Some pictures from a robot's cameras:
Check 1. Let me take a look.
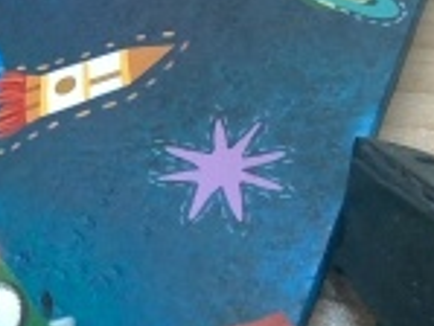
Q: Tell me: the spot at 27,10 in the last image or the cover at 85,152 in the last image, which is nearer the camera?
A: The cover at 85,152 in the last image
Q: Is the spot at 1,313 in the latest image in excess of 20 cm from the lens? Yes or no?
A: No
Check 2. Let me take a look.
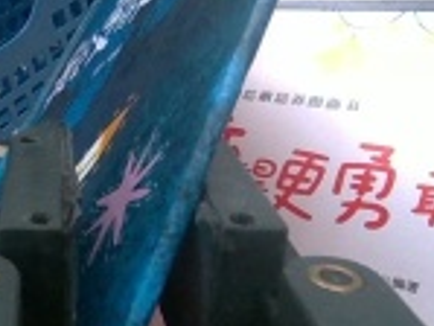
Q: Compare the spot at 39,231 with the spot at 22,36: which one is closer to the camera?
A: The spot at 39,231
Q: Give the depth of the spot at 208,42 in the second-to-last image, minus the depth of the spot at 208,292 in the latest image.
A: 5.2 cm
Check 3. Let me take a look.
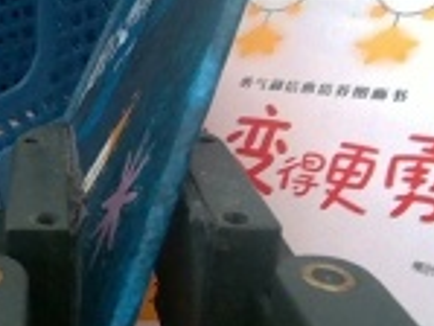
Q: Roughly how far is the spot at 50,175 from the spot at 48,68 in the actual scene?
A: 40.9 cm
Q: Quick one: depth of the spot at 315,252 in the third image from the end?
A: 10.6 cm
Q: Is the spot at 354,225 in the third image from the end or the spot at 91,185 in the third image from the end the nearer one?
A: The spot at 354,225 in the third image from the end
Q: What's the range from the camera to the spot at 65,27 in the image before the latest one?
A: 42.2 cm
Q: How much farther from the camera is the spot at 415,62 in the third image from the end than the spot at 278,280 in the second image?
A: 5.4 cm
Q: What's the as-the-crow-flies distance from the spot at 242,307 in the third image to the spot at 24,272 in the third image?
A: 2.7 cm
